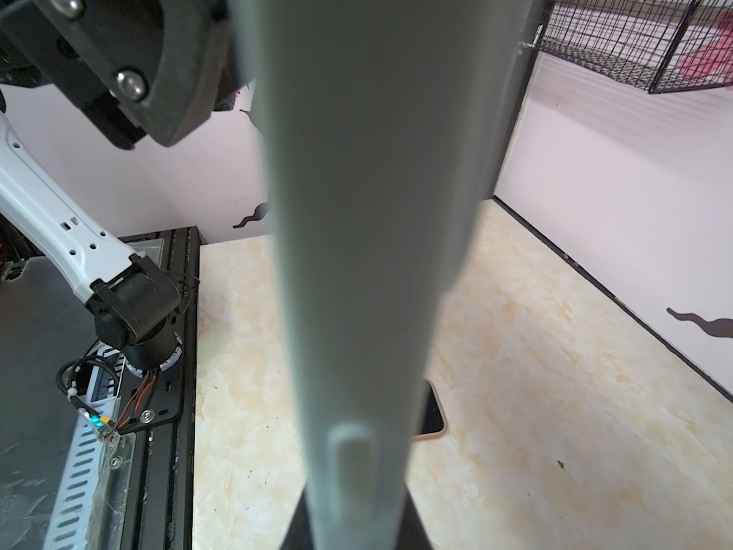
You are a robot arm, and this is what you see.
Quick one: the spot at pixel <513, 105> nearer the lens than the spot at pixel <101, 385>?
no
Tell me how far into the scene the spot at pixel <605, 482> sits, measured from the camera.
The camera is 40.1cm from the spot at pixel <605, 482>.
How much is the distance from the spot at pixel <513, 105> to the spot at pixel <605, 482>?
Somewhere around 70.1cm.
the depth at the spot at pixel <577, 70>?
Depth: 65.3cm.
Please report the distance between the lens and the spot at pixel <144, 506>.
35.0cm, roughly.
